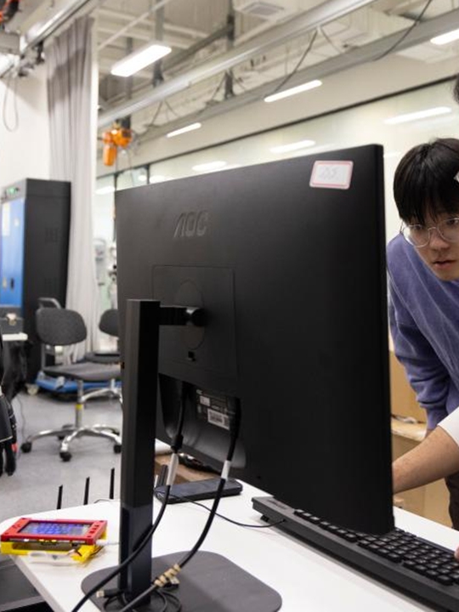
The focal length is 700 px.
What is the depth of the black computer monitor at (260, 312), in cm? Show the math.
Endpoints: (369, 143), (369, 534)
Physical span ~ 40.2 cm
Span in the image = 534 - 143 = 391 px
Distance = focal length * physical span / span in the image = 700 * 40.2 / 391 = 72.0 cm
